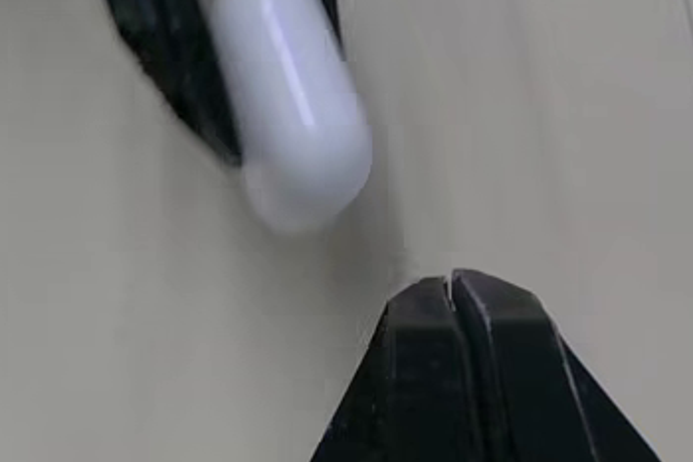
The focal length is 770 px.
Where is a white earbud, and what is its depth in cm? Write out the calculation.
Position in the image: (294, 96)
Edge pixels: (233, 108), (352, 83)
Size in the image = √((352 − 233)² + (108 − 83)²) = 122 px
Actual size ≈ 2.4 cm
Distance = focal length × actual size / size in the image = 770 × 2.4 / 122 = 15.1 cm
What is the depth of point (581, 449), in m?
0.064
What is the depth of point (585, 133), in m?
0.296
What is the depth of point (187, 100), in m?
0.154
